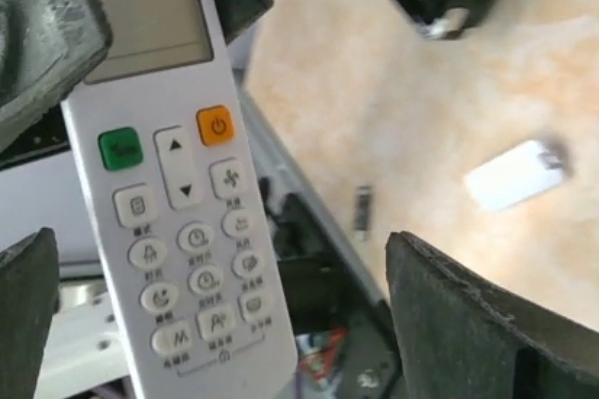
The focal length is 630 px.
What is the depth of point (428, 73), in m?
0.414
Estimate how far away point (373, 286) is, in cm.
48.4
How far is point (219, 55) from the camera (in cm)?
16.3
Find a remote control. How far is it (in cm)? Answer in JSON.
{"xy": [167, 138], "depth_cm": 15.6}
